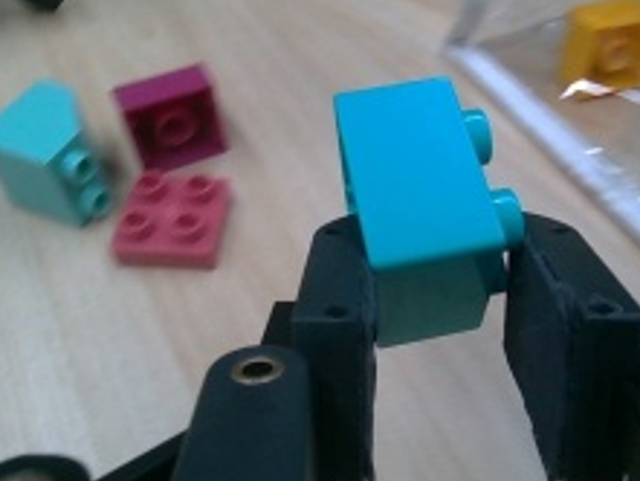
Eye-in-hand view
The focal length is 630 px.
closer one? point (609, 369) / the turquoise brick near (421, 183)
Point (609, 369).
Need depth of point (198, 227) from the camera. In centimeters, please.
20.1 centimeters.
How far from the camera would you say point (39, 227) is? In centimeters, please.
22.1 centimeters.
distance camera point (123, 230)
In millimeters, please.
202 millimeters.
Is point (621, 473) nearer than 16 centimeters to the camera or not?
Yes.
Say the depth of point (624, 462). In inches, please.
2.9 inches.
